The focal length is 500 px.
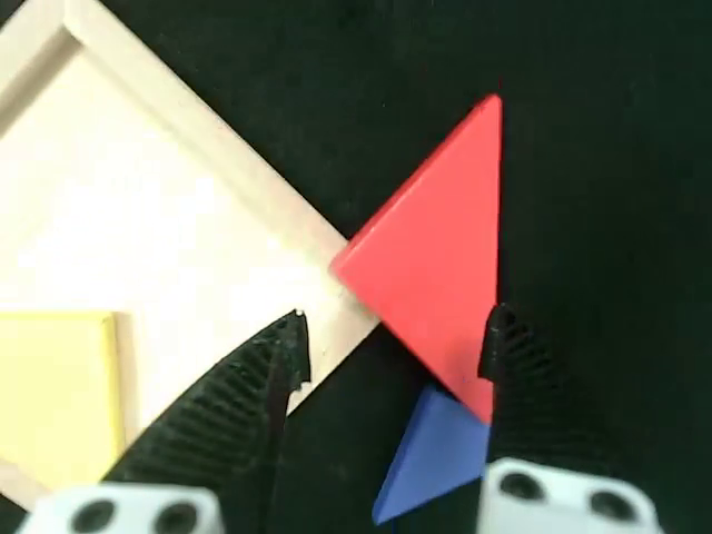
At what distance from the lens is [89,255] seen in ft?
0.459

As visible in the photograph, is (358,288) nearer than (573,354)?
Yes

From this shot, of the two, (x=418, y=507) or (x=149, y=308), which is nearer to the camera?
(x=149, y=308)

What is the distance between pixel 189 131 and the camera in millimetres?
135

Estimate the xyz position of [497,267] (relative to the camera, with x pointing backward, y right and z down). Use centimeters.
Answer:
(-16.1, 4.7, 0.3)

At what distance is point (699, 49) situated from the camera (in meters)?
0.158

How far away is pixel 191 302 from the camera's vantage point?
0.481 feet

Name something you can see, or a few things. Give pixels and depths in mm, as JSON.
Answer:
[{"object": "yellow triangle", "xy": [56, 389], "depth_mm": 143}, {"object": "red triangle", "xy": [439, 268], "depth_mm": 147}, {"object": "tray", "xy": [223, 167], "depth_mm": 140}]

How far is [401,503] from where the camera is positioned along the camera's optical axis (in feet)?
0.537

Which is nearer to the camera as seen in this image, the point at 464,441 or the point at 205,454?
the point at 205,454

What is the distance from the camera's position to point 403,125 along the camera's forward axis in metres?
0.149

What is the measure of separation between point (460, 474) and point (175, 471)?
0.366 ft

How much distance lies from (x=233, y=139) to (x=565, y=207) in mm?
104

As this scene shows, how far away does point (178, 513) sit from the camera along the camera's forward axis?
74mm

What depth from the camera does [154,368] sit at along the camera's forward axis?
0.486 feet

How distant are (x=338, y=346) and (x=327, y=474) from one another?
4.5cm

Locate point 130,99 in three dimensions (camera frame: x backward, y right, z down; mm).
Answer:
(-134, -58, -42)

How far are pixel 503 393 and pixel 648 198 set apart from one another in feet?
0.346
